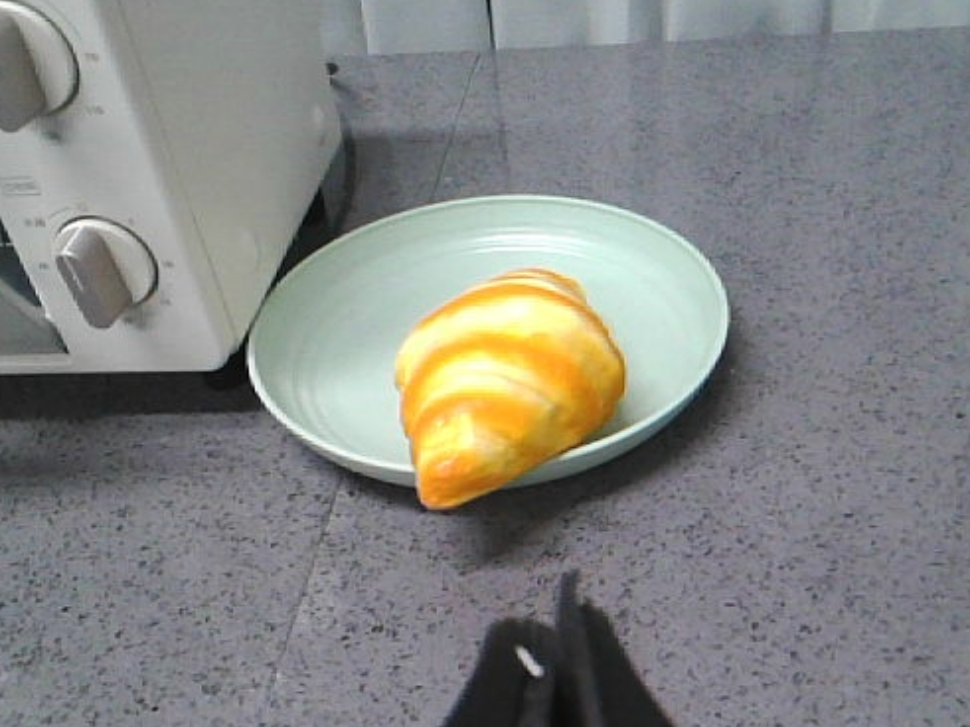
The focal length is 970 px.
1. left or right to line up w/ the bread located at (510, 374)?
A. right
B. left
B.
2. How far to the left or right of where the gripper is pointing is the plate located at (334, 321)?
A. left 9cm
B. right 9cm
A.
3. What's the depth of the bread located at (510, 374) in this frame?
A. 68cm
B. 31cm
B.
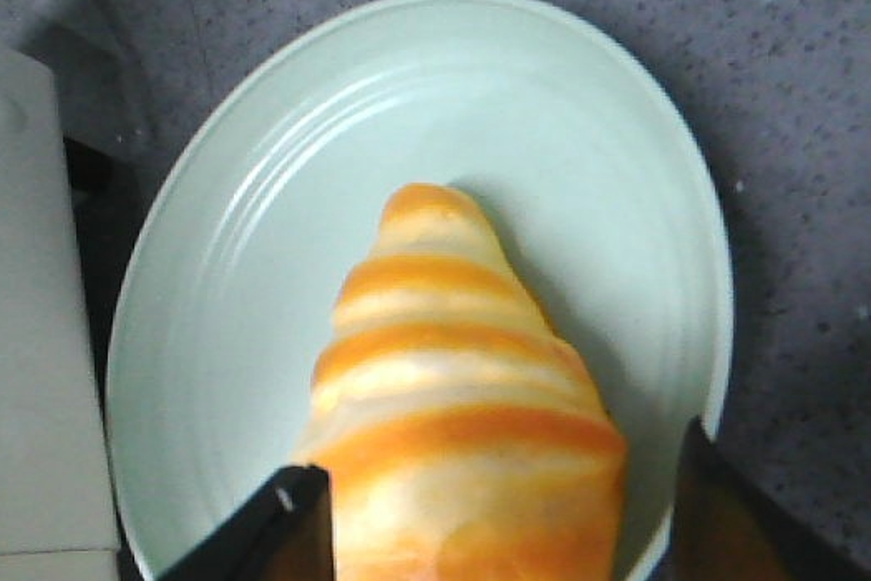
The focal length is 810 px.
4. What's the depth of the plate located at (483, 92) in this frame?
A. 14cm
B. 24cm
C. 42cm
B.
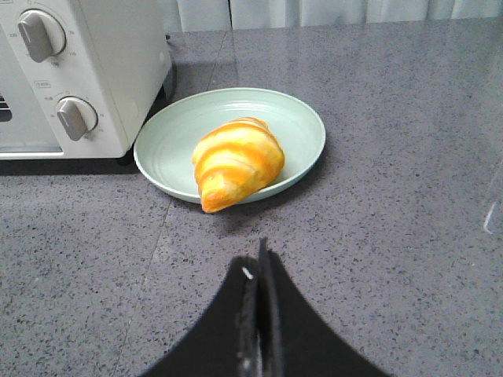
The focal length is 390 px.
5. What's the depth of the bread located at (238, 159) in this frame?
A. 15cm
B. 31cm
B.
